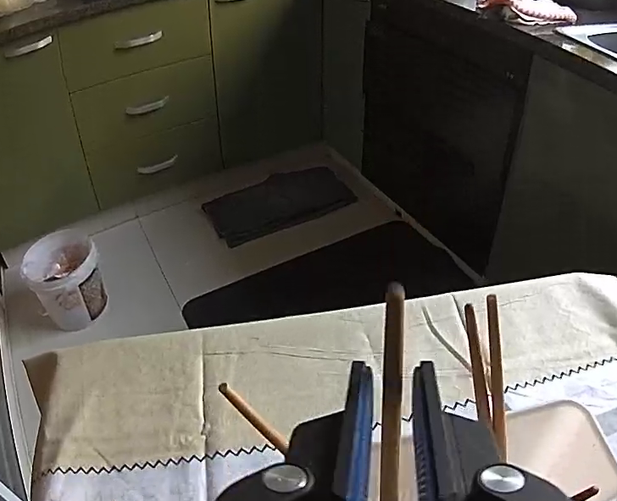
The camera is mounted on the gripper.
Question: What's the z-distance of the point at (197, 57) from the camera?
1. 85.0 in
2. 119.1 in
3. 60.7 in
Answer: 3

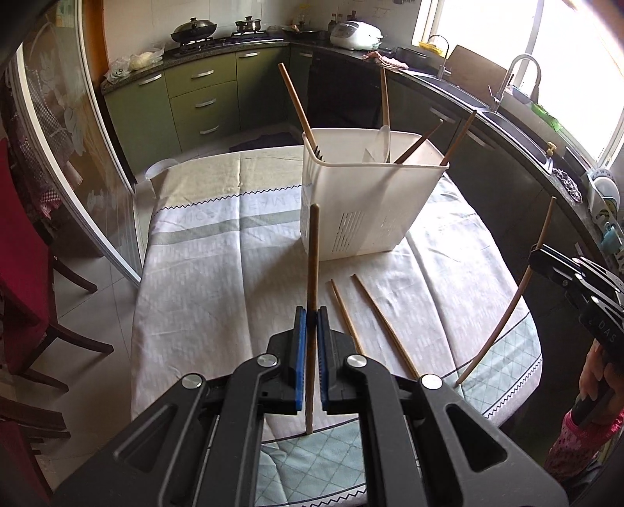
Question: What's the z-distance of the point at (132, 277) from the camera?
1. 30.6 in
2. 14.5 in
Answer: 1

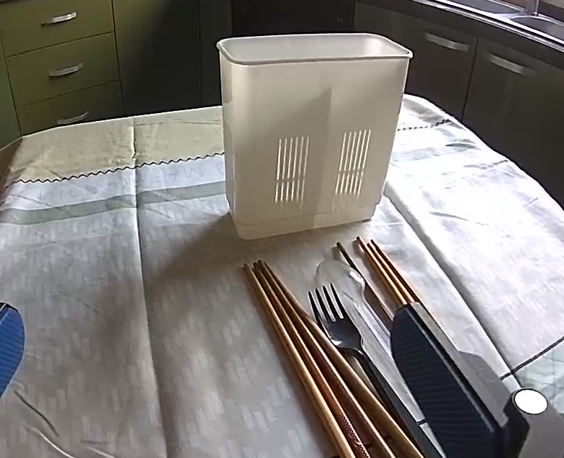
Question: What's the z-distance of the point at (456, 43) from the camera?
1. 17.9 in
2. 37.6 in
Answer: 2

